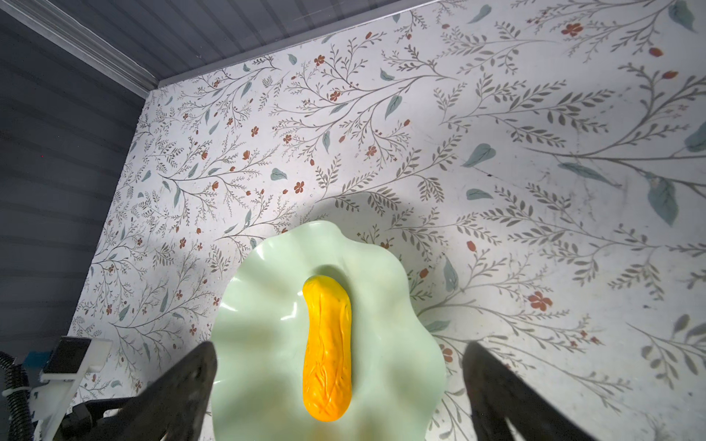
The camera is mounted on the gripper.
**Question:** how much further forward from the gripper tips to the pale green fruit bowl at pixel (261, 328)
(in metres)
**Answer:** Roughly 0.133 metres ahead of the tips.

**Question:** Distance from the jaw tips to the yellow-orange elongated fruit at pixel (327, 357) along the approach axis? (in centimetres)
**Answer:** About 8.3 centimetres.

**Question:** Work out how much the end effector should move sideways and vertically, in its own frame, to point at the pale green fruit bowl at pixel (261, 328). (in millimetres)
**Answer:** Move the gripper 86 millimetres left and 142 millimetres down.

